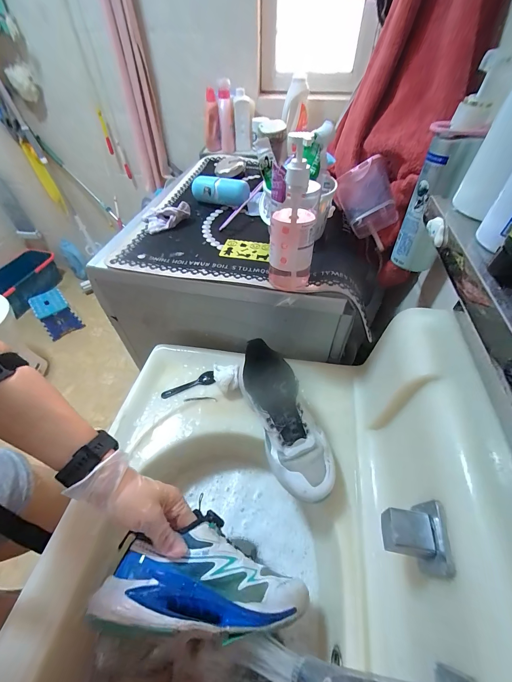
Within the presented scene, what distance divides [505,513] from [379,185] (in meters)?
0.544

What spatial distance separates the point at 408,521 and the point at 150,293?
1.701ft

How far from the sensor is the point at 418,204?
402 millimetres

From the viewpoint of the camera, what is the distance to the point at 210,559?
0.314 metres

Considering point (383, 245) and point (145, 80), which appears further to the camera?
point (145, 80)

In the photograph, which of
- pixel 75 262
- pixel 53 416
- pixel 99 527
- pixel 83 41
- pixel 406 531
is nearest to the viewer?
pixel 406 531

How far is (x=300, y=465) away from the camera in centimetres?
39.2

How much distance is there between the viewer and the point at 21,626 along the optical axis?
0.314 meters

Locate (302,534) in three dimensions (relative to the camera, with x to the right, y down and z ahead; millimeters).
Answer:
(76, 317, 454)

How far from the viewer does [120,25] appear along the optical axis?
117.4cm

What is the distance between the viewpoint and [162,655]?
1.196ft

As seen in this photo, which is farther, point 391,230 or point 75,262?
point 75,262

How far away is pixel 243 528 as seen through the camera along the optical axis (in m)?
0.462

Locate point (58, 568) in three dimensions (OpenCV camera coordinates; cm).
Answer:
(-25.3, 29.2, 35.5)

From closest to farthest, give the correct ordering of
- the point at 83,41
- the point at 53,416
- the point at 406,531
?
the point at 406,531
the point at 53,416
the point at 83,41

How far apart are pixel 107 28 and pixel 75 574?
1.889 m

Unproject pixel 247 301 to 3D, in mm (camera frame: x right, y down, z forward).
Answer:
(-16, -71, 497)

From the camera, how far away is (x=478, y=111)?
32.9cm

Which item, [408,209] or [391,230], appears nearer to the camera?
[408,209]

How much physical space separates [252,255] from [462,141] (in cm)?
33.1

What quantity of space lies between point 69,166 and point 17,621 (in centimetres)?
217.1

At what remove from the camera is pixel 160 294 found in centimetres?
53.4

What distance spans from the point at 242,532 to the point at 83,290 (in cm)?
205.7
